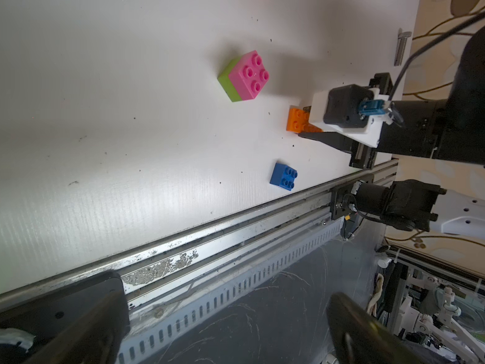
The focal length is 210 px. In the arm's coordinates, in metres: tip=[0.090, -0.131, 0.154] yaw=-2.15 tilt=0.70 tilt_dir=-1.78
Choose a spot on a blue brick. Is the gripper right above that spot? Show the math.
Blue brick: at (285, 174)
Spot straight below the gripper: (137, 211)
Gap right in the picture ≈ 0.204 m
Gap up in the picture ≈ 0.014 m
Picture right, in the arm's axes = (cos(yaw), sin(yaw)) = (cos(-2.15), sin(-2.15)) = (-0.547, -0.837)
Picture up, in the arm's axes = (-sin(yaw), cos(yaw)) = (0.837, -0.547)
Move = gap right * picture right + gap up * picture up = 0.204 * (-0.547, -0.837) + 0.014 * (0.837, -0.547) = (-0.100, -0.178) m
Goal = tip + move = (0.090, -0.131) + (-0.100, -0.178) = (-0.010, -0.309) m
Length of the move = sqrt((-0.100)^2 + (-0.178)^2) = 0.204 m
Lined up (within 0.02 m)? 0.204 >= 0.02, so no
